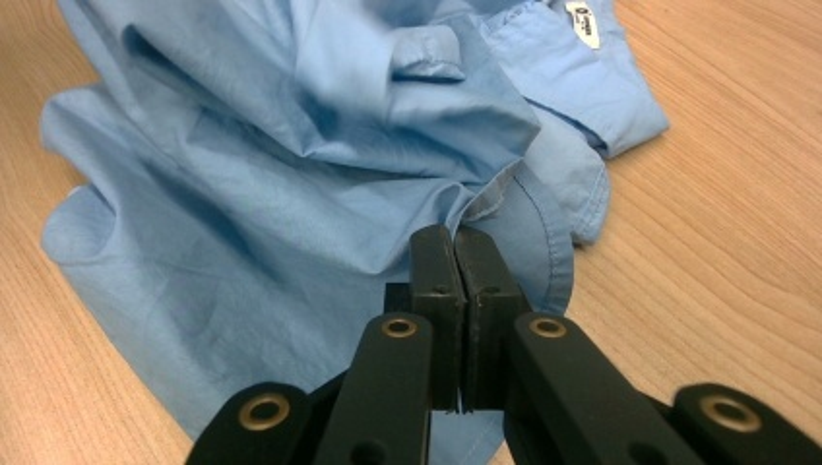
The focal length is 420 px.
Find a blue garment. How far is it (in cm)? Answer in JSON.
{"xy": [291, 130], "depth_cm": 15.7}
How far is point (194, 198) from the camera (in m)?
0.164
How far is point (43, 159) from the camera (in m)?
0.190
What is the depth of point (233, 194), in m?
0.153
